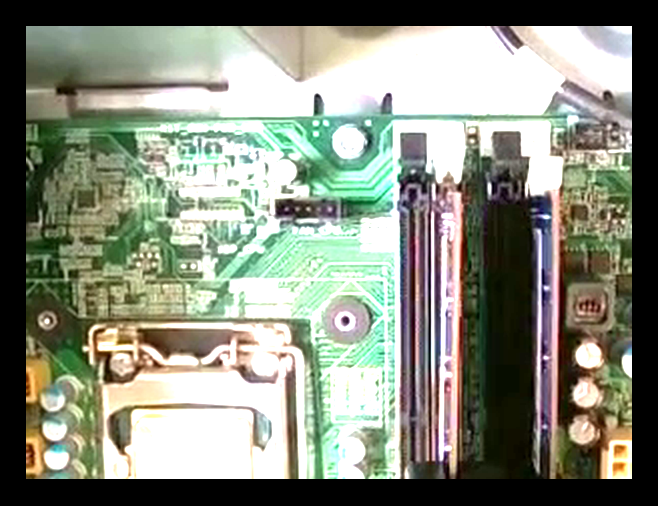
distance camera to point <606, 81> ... 193 mm
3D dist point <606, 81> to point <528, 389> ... 80 mm
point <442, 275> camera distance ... 171 mm
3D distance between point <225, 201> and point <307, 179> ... 21 mm
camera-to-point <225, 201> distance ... 196 mm
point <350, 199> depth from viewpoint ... 192 mm
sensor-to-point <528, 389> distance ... 172 mm
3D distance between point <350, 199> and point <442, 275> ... 34 mm
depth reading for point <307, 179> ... 193 mm
